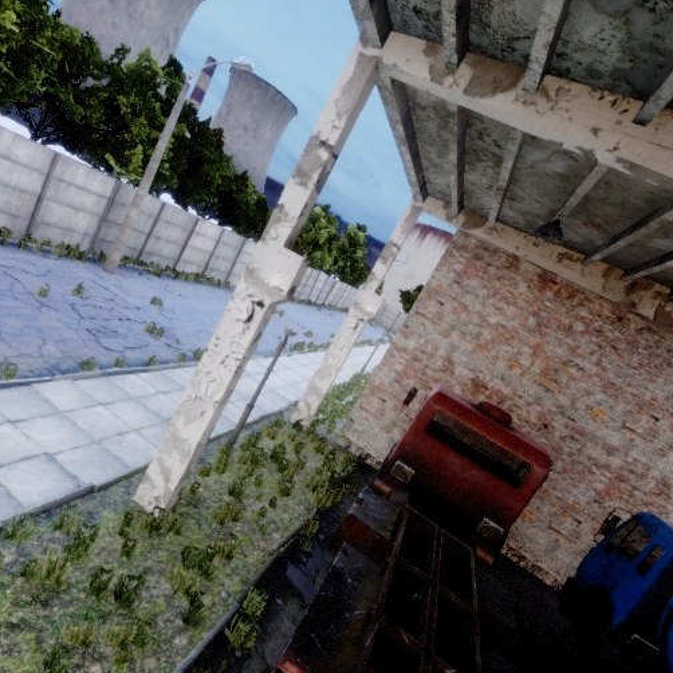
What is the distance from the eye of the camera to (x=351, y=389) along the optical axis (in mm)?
20540

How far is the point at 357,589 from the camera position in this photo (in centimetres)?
556

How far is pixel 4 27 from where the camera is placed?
1429 cm

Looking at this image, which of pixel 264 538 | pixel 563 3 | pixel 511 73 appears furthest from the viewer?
pixel 264 538

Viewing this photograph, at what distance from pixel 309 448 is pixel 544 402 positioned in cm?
692

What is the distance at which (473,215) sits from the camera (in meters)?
12.3

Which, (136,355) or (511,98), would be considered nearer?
(511,98)

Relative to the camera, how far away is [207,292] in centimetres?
2568

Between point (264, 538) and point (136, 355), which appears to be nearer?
point (264, 538)

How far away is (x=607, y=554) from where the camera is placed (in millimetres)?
9228

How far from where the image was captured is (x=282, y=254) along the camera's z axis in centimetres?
626

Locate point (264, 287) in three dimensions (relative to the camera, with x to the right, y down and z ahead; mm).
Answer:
(-1075, -706, 6333)

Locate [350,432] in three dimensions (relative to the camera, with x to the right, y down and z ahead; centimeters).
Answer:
(43, 318, 1397)

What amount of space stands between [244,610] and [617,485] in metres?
10.8

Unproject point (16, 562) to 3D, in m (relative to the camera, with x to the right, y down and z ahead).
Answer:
(-3.94, 2.79, 5.00)

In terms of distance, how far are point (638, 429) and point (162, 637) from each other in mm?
12377

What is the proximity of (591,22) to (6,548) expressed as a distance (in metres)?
8.74

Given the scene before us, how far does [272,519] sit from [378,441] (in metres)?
5.88

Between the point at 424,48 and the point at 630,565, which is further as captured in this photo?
the point at 630,565

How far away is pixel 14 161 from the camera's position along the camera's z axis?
49.2 feet

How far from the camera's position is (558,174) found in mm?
7839

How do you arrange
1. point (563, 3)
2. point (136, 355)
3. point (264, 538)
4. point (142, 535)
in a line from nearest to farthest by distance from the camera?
point (563, 3)
point (142, 535)
point (264, 538)
point (136, 355)

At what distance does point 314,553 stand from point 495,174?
27.5 ft
